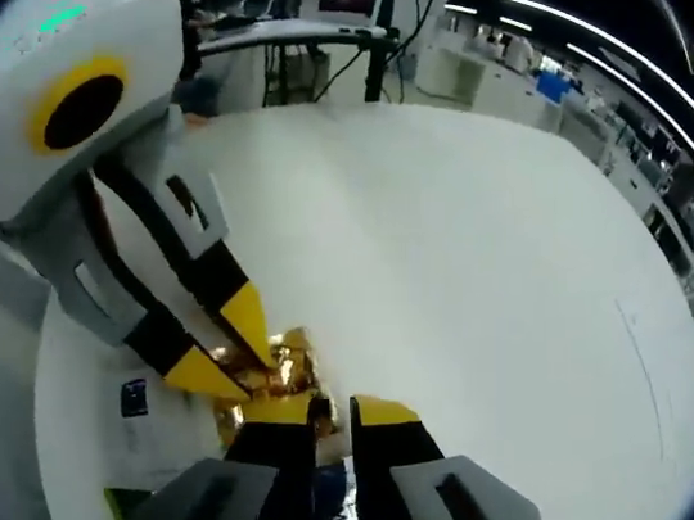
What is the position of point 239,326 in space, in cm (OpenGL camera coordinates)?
(-4.8, -2.9, -11.2)

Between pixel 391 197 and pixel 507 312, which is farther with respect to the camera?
pixel 391 197

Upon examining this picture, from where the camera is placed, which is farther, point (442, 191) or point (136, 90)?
point (442, 191)

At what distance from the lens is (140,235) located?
0.602 ft

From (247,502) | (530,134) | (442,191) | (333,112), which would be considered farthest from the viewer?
(530,134)

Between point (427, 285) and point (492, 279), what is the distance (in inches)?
2.43

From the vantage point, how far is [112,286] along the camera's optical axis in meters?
0.07

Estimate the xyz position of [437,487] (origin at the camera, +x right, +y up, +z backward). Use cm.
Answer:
(2.2, -5.2, -4.4)

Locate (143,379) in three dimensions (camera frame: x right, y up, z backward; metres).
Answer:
(-0.120, -0.069, -0.116)

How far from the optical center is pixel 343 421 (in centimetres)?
12.3

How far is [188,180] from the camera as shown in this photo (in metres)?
0.09

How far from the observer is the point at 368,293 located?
0.17m

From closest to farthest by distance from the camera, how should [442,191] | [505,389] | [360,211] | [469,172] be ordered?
[505,389], [360,211], [442,191], [469,172]

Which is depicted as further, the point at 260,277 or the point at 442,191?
the point at 442,191

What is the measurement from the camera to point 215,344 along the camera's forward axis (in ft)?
0.46

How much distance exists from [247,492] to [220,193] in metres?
0.23

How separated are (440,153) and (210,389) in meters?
0.34

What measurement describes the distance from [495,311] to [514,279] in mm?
45

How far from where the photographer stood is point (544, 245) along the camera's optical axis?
0.23 meters

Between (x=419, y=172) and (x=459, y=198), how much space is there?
0.05m

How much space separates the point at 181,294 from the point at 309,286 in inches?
3.42

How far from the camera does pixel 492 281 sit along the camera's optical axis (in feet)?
0.64

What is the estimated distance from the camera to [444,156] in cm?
31.3
